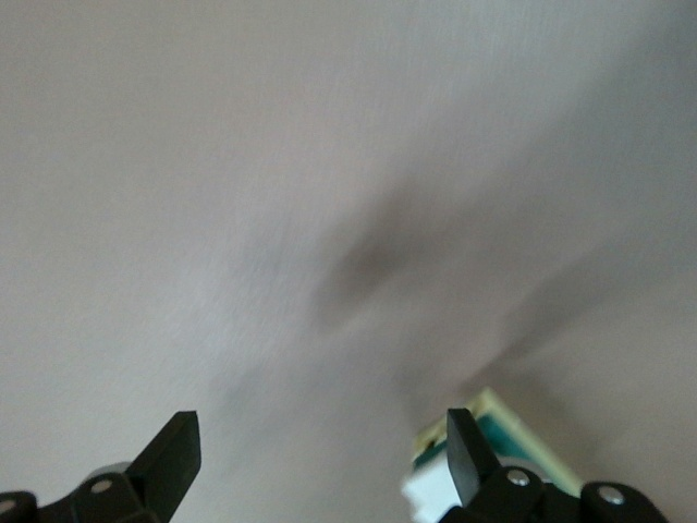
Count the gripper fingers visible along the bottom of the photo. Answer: Two fingers
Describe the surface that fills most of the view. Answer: A plain, pale grey surface
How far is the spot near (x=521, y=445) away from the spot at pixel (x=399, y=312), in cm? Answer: 7.5 centimeters
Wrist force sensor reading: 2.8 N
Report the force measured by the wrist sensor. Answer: The wrist force sensor reads 2.8 N.
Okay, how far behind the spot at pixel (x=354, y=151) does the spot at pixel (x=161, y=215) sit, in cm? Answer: 2.7 centimeters
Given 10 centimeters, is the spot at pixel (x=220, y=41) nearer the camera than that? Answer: No
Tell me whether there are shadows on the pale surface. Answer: Yes, there are soft shadows on the surface.
